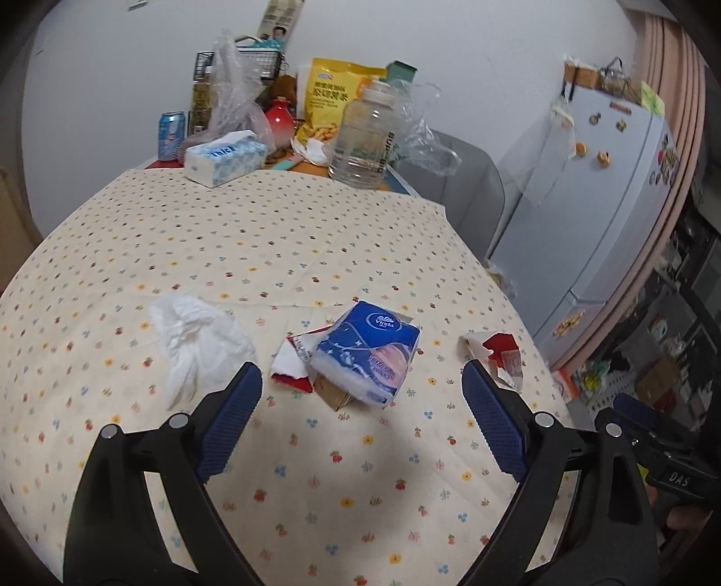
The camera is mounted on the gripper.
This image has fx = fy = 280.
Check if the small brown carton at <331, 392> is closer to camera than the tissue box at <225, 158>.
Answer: yep
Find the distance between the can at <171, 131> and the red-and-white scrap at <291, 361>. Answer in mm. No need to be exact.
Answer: 576
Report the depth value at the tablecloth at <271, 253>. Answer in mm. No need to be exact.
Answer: 296
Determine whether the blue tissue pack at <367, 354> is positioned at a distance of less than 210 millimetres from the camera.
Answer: yep
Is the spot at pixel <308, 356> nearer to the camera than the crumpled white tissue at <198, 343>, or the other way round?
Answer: crumpled white tissue at <198, 343>
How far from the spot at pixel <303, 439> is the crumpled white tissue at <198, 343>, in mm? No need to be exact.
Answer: 91
